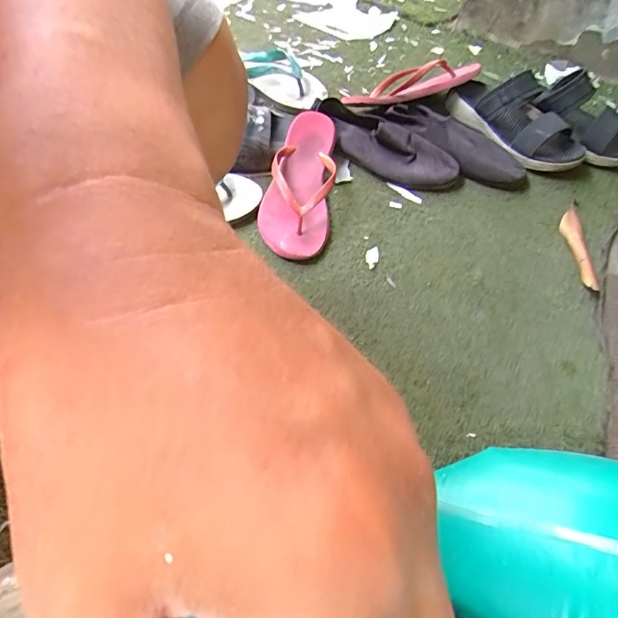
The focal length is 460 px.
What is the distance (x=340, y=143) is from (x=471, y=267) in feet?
0.931

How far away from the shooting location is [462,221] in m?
0.652

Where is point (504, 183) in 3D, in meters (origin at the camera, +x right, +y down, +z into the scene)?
(0.297, -0.191, 0.692)

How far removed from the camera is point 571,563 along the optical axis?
34.0cm

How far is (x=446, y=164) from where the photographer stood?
0.689 meters

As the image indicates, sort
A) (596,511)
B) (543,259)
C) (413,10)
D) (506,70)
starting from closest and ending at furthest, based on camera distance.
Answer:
1. (596,511)
2. (543,259)
3. (506,70)
4. (413,10)

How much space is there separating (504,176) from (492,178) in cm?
1.9

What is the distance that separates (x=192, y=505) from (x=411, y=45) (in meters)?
1.062

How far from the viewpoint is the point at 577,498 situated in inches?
15.23

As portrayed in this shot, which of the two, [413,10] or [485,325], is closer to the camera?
[485,325]

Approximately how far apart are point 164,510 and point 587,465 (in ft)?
1.486

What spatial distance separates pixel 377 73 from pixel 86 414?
966 millimetres

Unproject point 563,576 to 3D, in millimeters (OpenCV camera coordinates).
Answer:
(190, 200, 341)

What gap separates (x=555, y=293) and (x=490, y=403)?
0.650 feet

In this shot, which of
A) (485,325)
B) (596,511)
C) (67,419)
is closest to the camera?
(67,419)

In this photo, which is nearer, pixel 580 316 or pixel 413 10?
pixel 580 316

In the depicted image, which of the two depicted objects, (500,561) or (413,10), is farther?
(413,10)

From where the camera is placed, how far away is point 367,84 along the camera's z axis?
83.9 cm

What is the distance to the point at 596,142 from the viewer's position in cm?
73.6

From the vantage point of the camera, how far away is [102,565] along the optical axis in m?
0.075

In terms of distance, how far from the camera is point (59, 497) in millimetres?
75

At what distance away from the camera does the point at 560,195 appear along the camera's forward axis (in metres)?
0.703

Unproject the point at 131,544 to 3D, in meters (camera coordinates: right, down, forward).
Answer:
(-0.028, 0.038, 0.073)
